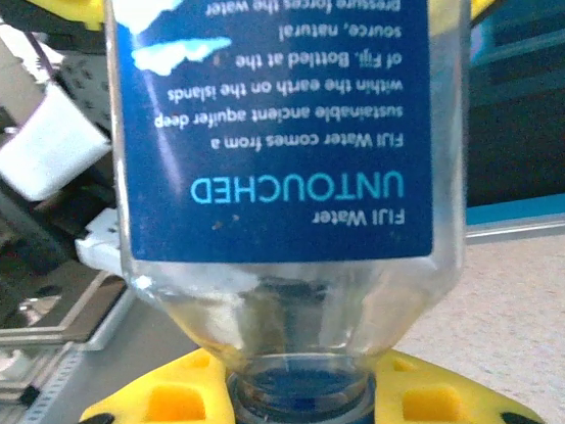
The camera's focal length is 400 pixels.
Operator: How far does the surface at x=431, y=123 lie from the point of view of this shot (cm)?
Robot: 6.1
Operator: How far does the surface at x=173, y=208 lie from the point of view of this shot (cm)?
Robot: 6.2
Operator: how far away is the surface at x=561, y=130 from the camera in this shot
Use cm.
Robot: 54.3
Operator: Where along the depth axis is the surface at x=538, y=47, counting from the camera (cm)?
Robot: 49.0
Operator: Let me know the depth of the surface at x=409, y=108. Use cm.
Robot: 5.9
